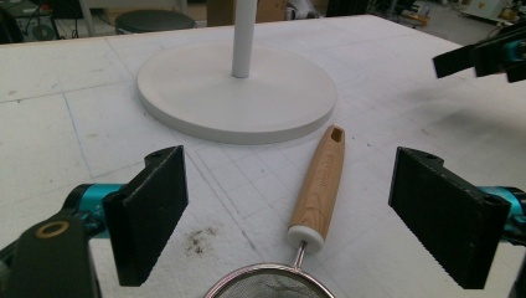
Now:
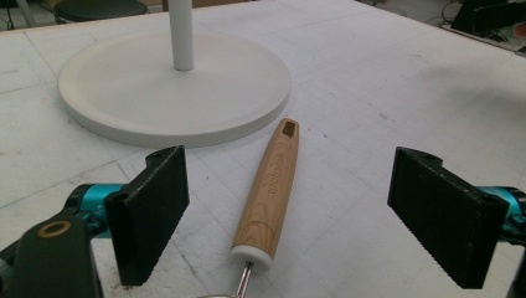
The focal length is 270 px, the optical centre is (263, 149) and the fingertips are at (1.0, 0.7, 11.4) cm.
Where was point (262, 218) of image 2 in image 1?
[315, 205]
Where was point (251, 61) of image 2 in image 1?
[300, 73]
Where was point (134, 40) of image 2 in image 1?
[196, 49]
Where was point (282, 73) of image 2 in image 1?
[328, 86]
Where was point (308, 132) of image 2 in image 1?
[352, 140]
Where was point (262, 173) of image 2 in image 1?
[314, 169]
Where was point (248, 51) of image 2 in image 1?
[297, 64]
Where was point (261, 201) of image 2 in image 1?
[314, 192]
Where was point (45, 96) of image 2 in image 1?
[125, 91]
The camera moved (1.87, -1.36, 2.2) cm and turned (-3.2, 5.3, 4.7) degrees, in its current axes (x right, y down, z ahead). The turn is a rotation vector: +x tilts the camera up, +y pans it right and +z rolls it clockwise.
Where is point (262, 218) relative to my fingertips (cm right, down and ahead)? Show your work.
Same point in image 1: (315, 205)
Lens distortion: small
Corrected for the turn = (315, 205) rotated by (3.2, -5.3, -4.7) degrees = (293, 185)
Disparity in y = 185 - 218 = -33 px
Pixels from centre = 185 - 149 = 36 px
Depth = (focal length * move down - pixels from centre * move ahead) / disparity = (270 * (-1.36) - 36 * 2.2) / (-33) = (-367.2 - 79.2) / (-33) = -446.4 / (-33) = 13.5 cm
Right of the camera = (x - centre x) * depth / focal length = (262 - 263) * 13.5 / 270 = -0.1 cm
Down from the camera = (y - centre y) * depth / focal length = (218 - 149) * 13.5 / 270 = 3.5 cm
Offset = (right, down, depth) - fingertips = (-0.1, 3.5, 13.5) - (1.0, 0.7, 11.4) = (-1.1, 2.8, 2.1) cm
Is that point where the fingertips would close? no
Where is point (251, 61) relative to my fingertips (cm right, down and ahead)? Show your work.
Same point in image 1: (300, 73)
Lens distortion: small
Corrected for the turn = (300, 73) rotated by (3.2, -5.3, -4.7) degrees = (268, 55)
Disparity in x = 268 - 251 = 17 px
Pixels from centre = 268 - 263 = 5 px
Depth = (focal length * move right - pixels from centre * move ahead) / disparity = (270 * 1.87 - 5 * 2.2) / 17 = (504.9 - 11) / 17 = 493.9 / 17 = 29.1 cm
Right of the camera = (x - centre x) * depth / focal length = (251 - 263) * 29.1 / 270 = -1.3 cm
Down from the camera = (y - centre y) * depth / focal length = (61 - 149) * 29.1 / 270 = -9.5 cm
Offset = (right, down, depth) - fingertips = (-1.3, -9.5, 29.1) - (1.0, 0.7, 11.4) = (-2.3, -10.2, 17.7) cm
Is that point where the fingertips would close? no
